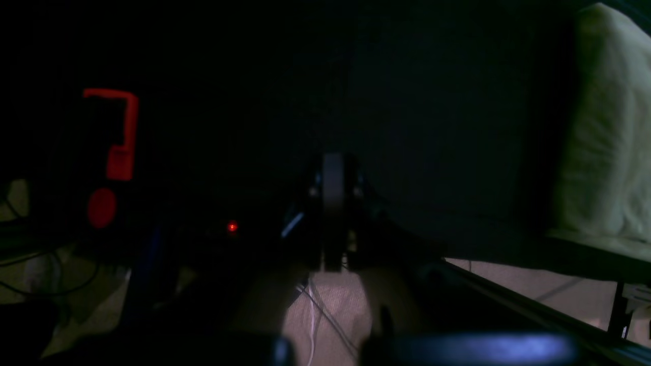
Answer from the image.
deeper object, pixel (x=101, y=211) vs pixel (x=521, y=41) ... Pixel (x=521, y=41)
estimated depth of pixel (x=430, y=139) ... 7.8 in
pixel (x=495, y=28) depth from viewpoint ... 8.1 in
